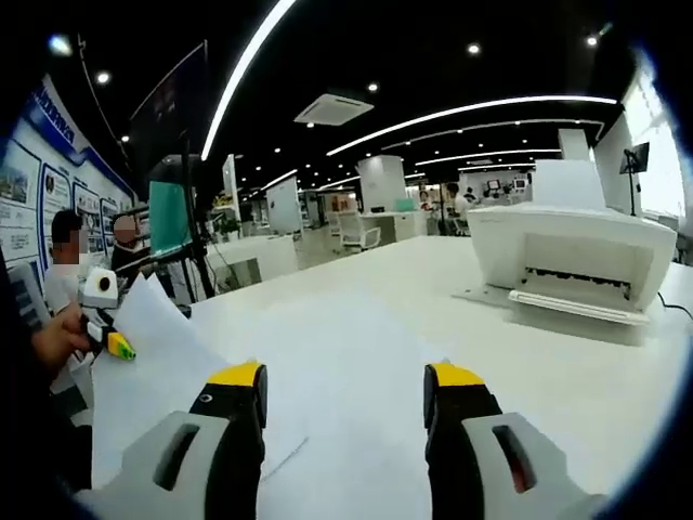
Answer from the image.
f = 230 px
Report the depth value at the table near <444, 323>.
Answer: 290 millimeters
If I'm looking through this camera, how far away is the surface at <483, 269>?
Answer: 367 millimeters
Give me the depth of the surface at <435, 282>.
Answer: 448 millimeters
What distance separates the surface at <287, 413> from the camera?
Answer: 169 millimeters
please estimate depth for the surface at <439, 112>
Answer: 3148 millimeters
What's the distance between the table near <444, 323> and the surface at <439, 112>?
Answer: 4261 millimeters
Estimate the distance from the camera to the surface at <209, 320>.
Answer: 388 millimeters
farther from camera: the surface at <193, 321> or the surface at <469, 170>?
Answer: the surface at <469, 170>
